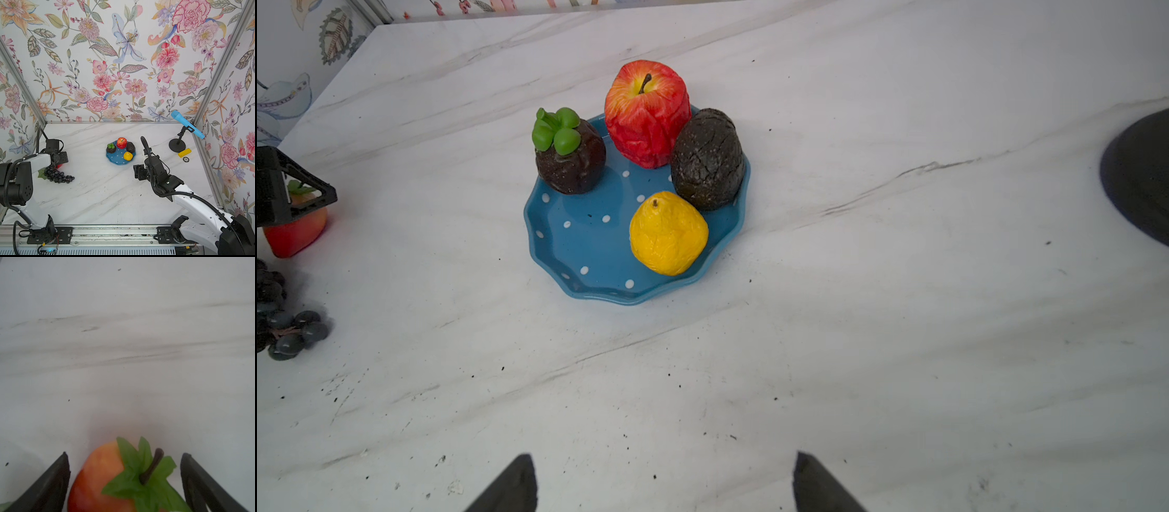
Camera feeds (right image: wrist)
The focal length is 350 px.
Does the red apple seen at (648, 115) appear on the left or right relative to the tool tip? left
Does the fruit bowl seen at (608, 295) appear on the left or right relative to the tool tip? left
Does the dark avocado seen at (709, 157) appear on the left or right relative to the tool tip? right
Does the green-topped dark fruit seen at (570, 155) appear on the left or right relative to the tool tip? left
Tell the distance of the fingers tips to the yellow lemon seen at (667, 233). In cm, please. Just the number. 16.4
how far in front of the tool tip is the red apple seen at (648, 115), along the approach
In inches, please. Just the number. 9.0
